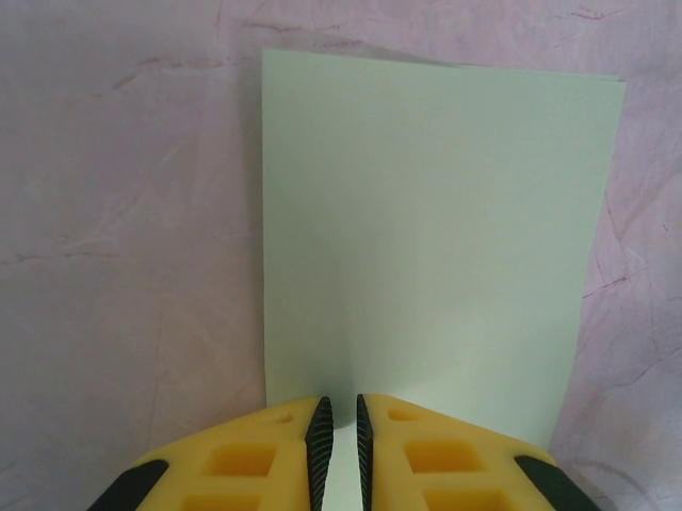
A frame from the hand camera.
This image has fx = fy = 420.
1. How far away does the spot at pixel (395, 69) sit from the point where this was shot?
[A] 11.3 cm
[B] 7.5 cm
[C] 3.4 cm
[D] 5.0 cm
[B]
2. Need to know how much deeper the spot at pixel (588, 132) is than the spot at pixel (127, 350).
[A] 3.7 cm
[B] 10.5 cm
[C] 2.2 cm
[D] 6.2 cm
[A]
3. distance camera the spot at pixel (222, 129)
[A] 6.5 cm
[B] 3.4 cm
[A]
